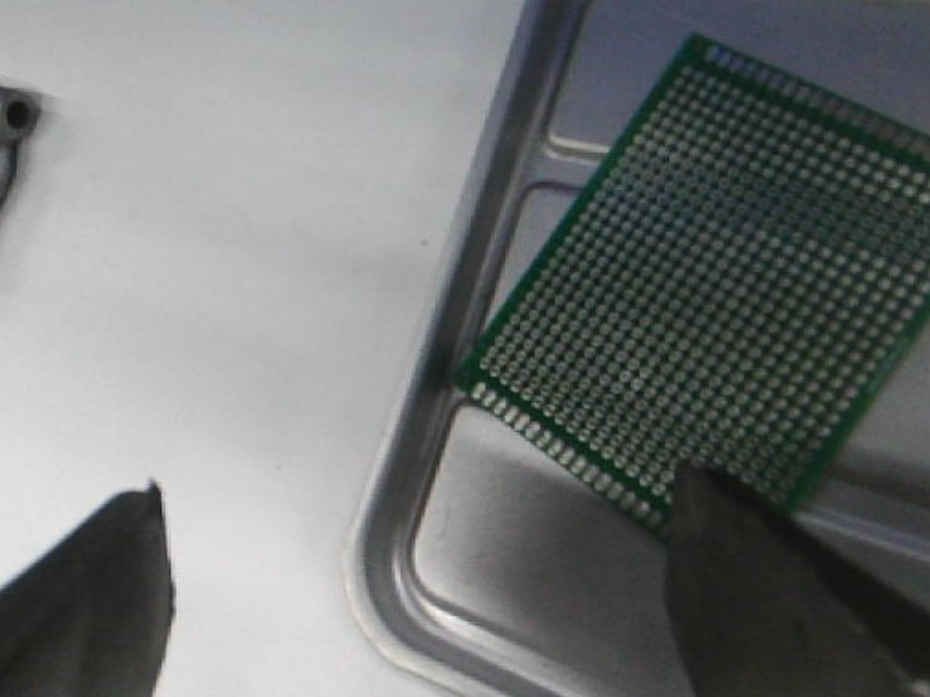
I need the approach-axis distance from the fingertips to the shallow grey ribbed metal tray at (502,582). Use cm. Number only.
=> 3.7
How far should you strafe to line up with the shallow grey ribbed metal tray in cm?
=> right 1.5
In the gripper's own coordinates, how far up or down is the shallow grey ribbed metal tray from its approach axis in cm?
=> down 3.4
